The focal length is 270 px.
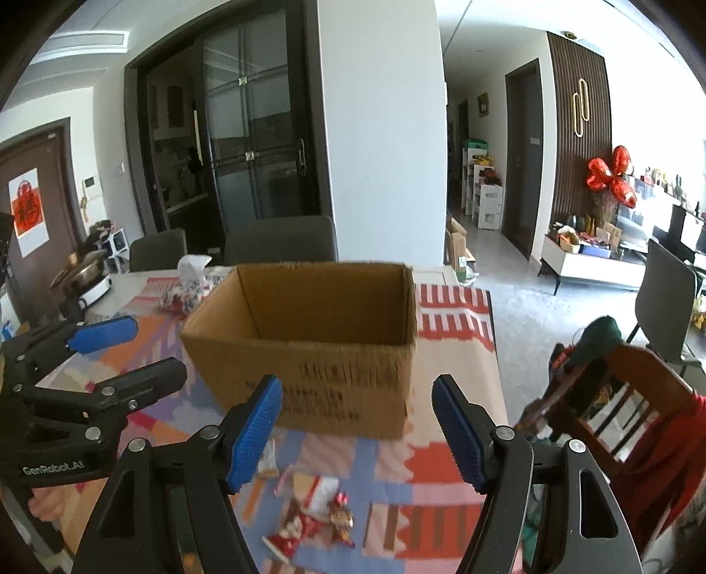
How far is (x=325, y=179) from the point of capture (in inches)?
51.16

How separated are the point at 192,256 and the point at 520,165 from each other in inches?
131.15

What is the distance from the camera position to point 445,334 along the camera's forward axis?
439 mm

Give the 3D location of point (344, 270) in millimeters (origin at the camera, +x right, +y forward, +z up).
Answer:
(-15, 330, 40)

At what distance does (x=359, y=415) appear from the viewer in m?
0.26

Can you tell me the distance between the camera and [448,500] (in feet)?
0.70

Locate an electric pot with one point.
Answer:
[89, 277]

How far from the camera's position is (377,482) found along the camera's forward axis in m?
0.24

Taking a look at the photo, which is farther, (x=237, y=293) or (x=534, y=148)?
(x=534, y=148)

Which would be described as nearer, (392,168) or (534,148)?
(392,168)

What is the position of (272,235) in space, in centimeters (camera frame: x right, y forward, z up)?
(-25.0, 75.8, 20.3)

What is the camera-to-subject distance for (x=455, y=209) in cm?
402.8

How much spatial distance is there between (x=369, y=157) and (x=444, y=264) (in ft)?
2.45

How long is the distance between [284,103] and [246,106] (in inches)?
9.91

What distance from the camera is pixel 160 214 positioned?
1.69 metres

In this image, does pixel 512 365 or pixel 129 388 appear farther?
pixel 512 365

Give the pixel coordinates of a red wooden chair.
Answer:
(642, 367)

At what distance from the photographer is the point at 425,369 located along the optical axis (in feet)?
1.23

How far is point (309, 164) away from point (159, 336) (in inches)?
48.19
